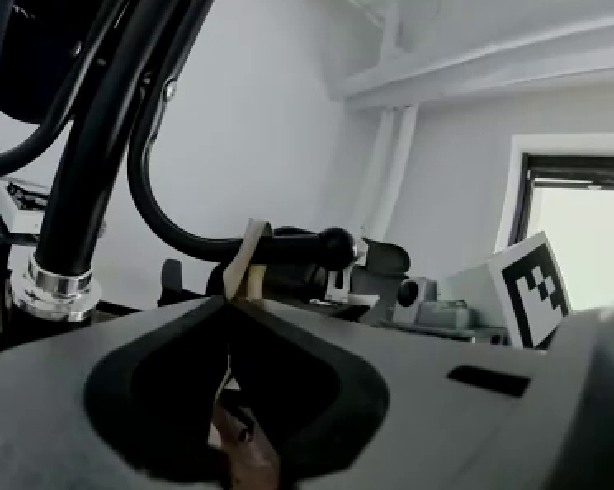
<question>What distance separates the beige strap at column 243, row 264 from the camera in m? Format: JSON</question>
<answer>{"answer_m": 0.12}</answer>
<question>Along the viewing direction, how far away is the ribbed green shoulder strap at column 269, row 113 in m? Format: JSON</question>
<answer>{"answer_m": null}</answer>
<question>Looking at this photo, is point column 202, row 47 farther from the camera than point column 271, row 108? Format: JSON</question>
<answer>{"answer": false}</answer>
